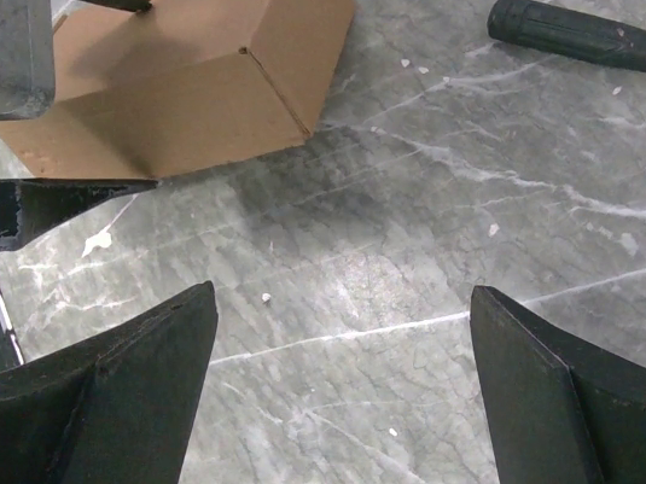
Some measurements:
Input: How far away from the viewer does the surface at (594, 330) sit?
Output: Around 20.5 cm
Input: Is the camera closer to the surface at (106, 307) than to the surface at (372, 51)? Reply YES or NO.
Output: NO
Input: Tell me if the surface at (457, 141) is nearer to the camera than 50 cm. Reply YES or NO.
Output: YES
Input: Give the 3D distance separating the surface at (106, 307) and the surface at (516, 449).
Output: Around 32.5 cm
